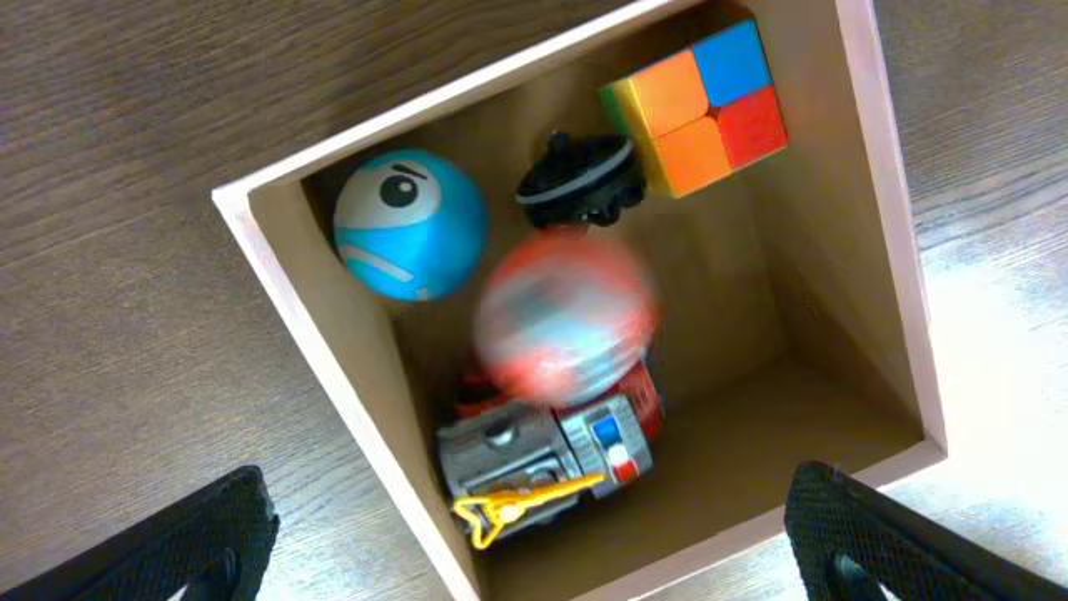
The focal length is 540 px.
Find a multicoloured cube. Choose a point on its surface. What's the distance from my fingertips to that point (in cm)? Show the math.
Where the fingertips would meet: pixel (529, 493), depth ≈ 9.5 cm
Multicoloured cube: pixel (695, 107), depth ≈ 20.3 cm
Forward = object depth - fingertip depth = 20.3 - 9.5 = 10.8 cm
Right of the fingertips ≈ 6.1 cm
Down from the fingertips ≈ -10.7 cm
Distance = sqrt(forward^2 + right^2 + down^2) = sqrt(10.8^2 + 6.1^2 + (-10.7)^2) = 16.4 cm
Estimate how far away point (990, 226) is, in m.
0.289
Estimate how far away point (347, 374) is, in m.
0.170
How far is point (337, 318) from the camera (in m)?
0.185
